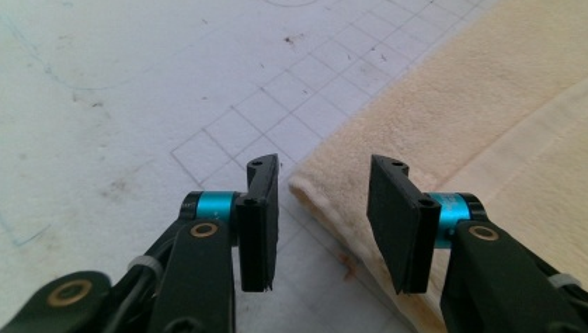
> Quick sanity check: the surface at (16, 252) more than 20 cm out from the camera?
no
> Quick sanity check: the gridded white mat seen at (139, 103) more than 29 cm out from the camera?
no
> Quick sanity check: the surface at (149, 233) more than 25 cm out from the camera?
no
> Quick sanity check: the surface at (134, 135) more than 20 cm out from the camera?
no
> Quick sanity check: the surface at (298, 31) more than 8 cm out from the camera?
yes
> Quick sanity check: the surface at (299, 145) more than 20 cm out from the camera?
no
